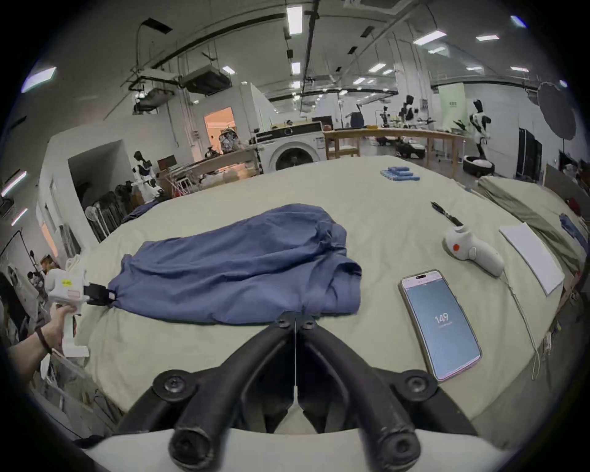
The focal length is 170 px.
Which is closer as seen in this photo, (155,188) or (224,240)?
(224,240)

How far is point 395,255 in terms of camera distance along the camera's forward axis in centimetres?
27.1

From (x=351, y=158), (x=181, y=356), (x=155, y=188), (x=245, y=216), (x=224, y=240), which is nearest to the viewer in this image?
(x=181, y=356)

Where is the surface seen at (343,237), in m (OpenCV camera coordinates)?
(0.092, 0.002, 0.322)

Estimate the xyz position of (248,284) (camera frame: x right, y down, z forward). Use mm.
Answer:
(-78, 81, 280)

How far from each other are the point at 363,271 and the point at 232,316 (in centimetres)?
21.4

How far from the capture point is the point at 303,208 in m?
0.409

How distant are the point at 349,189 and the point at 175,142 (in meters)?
6.978

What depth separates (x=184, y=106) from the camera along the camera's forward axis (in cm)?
426.0

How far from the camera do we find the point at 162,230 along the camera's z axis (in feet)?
1.944

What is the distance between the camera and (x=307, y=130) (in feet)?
4.394

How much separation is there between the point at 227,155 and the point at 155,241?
1.290 m

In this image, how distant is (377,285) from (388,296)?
2.5 centimetres

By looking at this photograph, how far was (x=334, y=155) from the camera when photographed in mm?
1538

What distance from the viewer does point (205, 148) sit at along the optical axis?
559.4 cm

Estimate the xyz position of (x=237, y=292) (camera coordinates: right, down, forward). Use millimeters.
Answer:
(-95, 93, 270)

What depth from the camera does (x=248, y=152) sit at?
5.001ft

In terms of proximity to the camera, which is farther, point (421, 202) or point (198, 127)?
point (198, 127)

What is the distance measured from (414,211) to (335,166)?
0.606 meters

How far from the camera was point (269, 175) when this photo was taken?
3.196 feet

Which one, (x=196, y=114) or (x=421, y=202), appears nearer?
(x=421, y=202)

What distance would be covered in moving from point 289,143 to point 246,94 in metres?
5.639

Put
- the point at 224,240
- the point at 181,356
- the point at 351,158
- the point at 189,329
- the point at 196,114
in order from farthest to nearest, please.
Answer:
the point at 196,114
the point at 351,158
the point at 224,240
the point at 189,329
the point at 181,356
